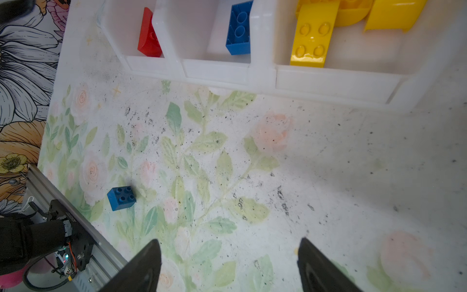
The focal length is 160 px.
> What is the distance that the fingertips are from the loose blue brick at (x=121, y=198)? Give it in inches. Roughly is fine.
10
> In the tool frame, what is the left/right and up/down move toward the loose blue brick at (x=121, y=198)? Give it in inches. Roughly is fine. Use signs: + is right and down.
(-7, 4)
